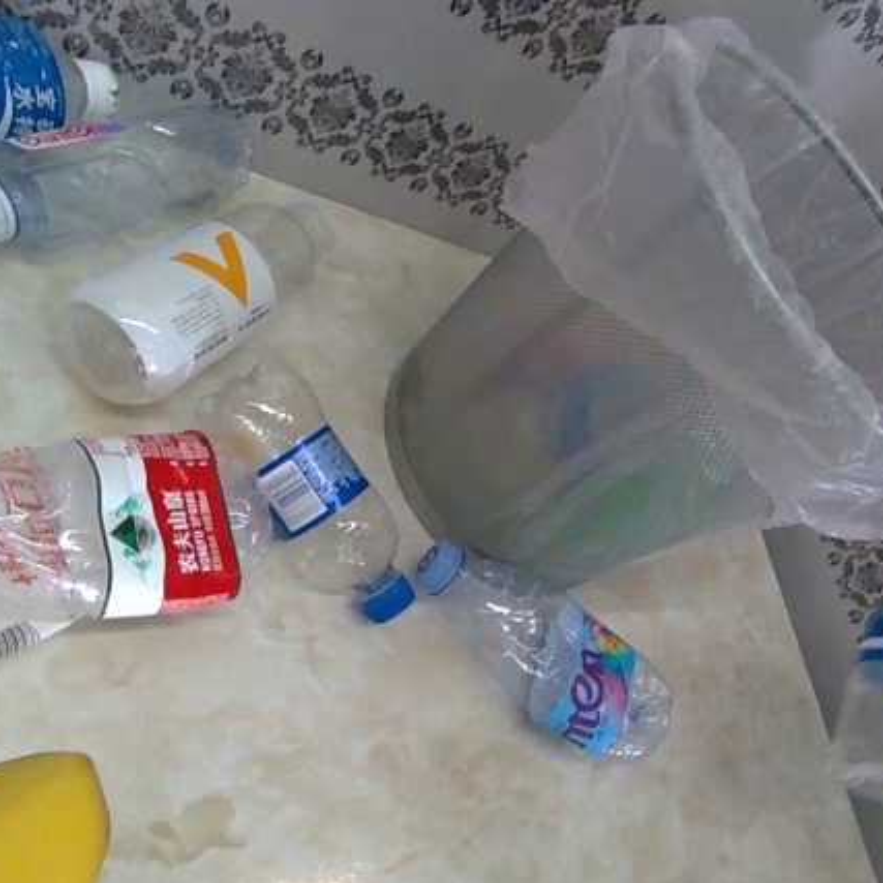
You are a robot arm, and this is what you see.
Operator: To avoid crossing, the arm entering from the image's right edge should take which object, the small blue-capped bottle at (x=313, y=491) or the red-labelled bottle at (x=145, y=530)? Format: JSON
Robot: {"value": "the small blue-capped bottle"}
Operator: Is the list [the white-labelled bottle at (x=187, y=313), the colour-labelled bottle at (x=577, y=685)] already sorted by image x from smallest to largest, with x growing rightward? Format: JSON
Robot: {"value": "yes"}
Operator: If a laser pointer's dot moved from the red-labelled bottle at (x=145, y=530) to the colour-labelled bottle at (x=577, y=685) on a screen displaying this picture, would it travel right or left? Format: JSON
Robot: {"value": "right"}
